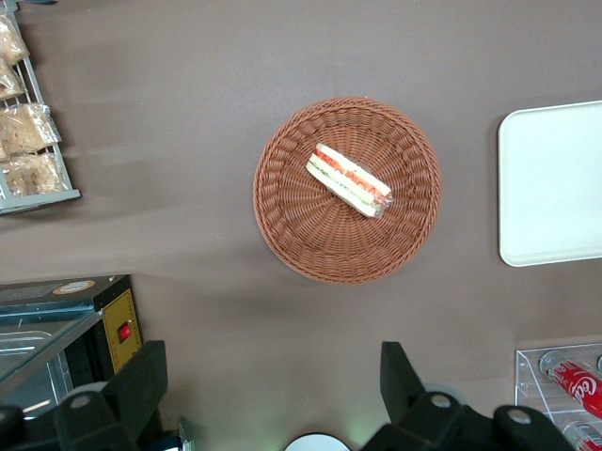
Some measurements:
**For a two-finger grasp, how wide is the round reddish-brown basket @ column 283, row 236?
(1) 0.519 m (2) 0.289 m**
(2)

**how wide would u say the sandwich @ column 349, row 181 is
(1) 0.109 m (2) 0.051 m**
(2)

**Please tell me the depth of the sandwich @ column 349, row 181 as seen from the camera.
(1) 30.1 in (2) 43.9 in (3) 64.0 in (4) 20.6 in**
(4)

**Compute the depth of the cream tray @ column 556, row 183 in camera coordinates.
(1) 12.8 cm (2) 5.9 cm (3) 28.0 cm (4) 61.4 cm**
(4)

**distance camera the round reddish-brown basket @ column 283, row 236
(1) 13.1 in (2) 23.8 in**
(2)

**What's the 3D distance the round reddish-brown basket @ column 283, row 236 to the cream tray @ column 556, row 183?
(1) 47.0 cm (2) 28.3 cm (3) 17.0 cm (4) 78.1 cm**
(1)

